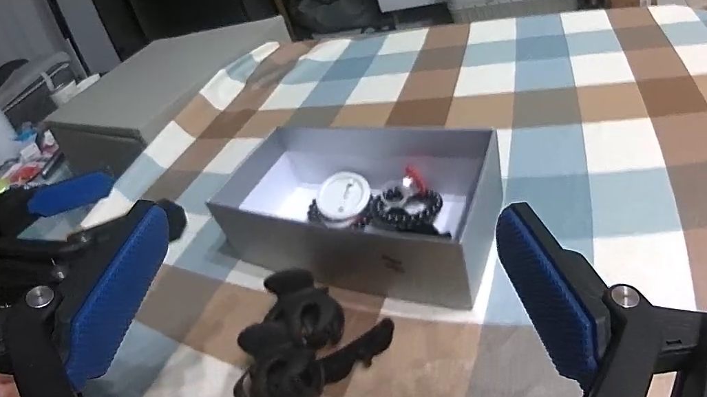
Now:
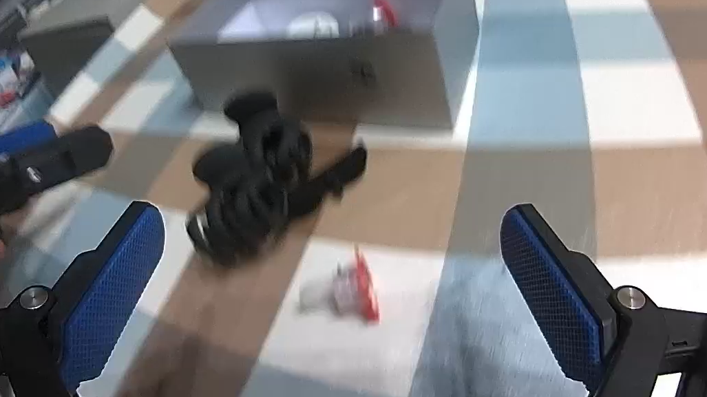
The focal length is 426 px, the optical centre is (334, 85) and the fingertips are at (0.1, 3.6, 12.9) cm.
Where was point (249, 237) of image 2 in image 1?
out of view
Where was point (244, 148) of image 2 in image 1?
[284, 328]
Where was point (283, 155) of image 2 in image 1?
[319, 330]
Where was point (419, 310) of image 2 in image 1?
out of view
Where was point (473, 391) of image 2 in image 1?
out of view
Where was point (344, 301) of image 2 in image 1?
out of view
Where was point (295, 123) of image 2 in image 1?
[329, 299]
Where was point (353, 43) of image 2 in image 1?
[385, 239]
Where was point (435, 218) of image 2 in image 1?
[451, 391]
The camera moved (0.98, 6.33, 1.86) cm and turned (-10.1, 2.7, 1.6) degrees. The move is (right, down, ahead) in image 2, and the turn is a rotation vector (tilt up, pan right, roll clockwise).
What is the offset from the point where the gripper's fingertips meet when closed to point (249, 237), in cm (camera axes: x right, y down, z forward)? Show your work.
In image 1: out of view, so can't triangulate
Depth by eye ≈ 17.1 cm
Right of the camera ≈ -3.6 cm
Down from the camera ≈ 6.5 cm
Offset = (right, down, depth) - fingertips = (-3.6, 6.5, 17.1) - (0.1, 3.6, 12.9) = (-3.7, 2.9, 4.2) cm
Between the fingers? no
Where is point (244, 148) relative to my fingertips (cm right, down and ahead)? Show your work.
In image 1: (284, 328)
Lens distortion: too large to triangulate
Depth by eye ≈ 19.7 cm
Right of the camera ≈ -4.3 cm
Down from the camera ≈ 3.0 cm
Offset = (right, down, depth) - fingertips = (-4.3, 3.0, 19.7) - (0.1, 3.6, 12.9) = (-4.4, -0.6, 6.8) cm
Between the fingers? no
